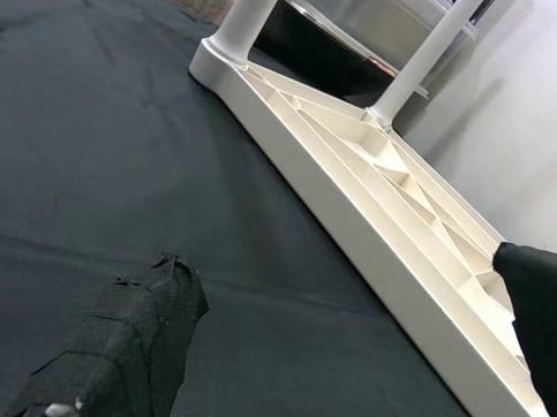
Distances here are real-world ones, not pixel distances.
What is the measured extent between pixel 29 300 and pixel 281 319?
13.9 centimetres

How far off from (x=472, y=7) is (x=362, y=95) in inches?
9.86

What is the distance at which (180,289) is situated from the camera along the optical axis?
0.09m

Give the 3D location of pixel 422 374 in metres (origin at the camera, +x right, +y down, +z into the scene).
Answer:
(0.105, 0.122, 0.328)

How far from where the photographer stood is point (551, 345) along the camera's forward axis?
0.08 meters

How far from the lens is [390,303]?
371 mm

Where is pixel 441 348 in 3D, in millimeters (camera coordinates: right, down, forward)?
(123, 107, 340)

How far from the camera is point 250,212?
37.0 cm

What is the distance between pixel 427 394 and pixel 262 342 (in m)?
0.14

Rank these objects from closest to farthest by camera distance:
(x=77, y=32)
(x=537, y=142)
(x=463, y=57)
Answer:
(x=77, y=32) → (x=537, y=142) → (x=463, y=57)

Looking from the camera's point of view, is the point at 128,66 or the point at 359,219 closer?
the point at 359,219

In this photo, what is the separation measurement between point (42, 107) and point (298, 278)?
0.663ft

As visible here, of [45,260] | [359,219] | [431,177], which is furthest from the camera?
[431,177]

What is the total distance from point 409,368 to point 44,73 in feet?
1.11

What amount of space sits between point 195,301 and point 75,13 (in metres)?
0.46

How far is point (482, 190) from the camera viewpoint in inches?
31.48

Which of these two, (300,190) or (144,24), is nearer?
(300,190)

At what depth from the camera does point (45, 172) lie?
0.27 m

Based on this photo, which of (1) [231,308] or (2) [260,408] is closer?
(2) [260,408]

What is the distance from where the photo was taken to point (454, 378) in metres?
0.33

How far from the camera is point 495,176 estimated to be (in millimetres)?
788

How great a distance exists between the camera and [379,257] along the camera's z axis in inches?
15.03

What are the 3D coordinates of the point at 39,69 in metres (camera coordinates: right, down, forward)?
(-0.169, -0.098, 0.348)
